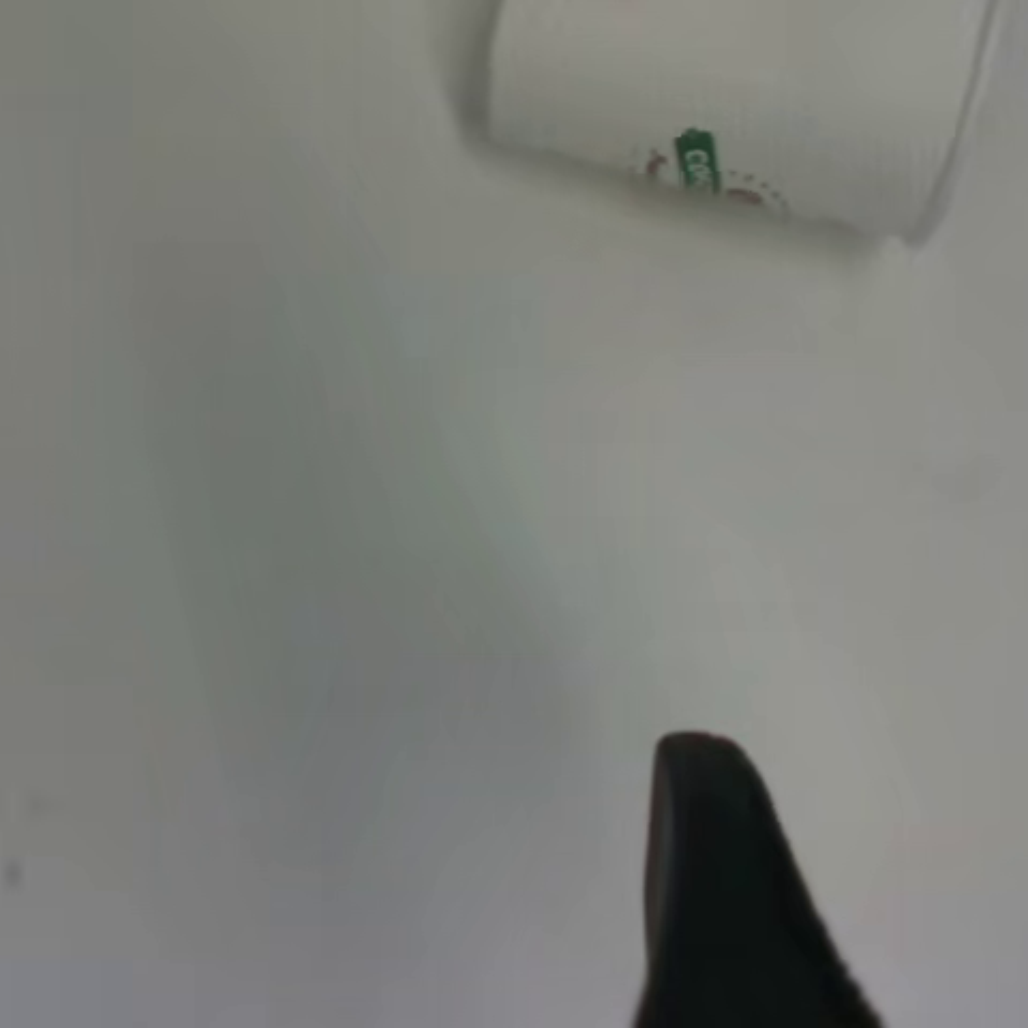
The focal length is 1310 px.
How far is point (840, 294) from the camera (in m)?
0.40
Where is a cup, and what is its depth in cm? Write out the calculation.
Position in the image: (729, 110)
Endpoints: (489, 119), (966, 119)
Span in pixels = 966 - 489 = 477 px
True span ≈ 13.0 cm
Distance = focal length * true span / span in pixels = 1310 * 13.0 / 477 = 35.7 cm
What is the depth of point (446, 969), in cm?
39.7
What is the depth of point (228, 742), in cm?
40.2
